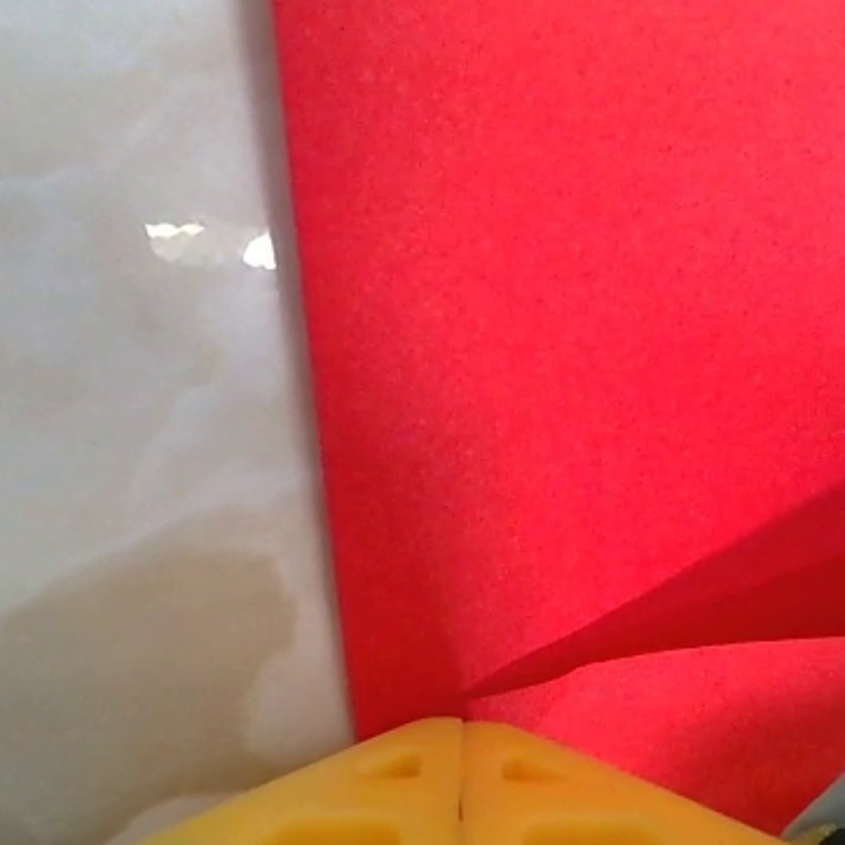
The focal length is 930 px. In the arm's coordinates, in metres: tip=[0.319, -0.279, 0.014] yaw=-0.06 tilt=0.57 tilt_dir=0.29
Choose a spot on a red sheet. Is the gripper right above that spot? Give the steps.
Red sheet: pixel (654, 136)
Where the gripper would land: (457, 761)
Gap right in the image ≈ 0.020 m
Gap up in the image ≈ 0.062 m
Image right, in the arm's axes = (cos(yaw), sin(yaw)) = (cos(-0.06), sin(-0.06)) = (0.998, -0.060)
Image up, in the arm's axes = (-sin(yaw), cos(yaw)) = (0.060, 0.998)
Move = gap right · image right + gap up · image up = 0.020 · (0.998, -0.060) + 0.062 · (0.060, 0.998) = (0.024, 0.061) m
Goal = tip + move = (0.319, -0.279) + (0.024, 0.061) = (0.343, -0.218) m
Length of the move = √(0.024² + 0.061²) = 0.066 m
Lined up (within 0.02 m)? 0.066 ≥ 0.02, so no
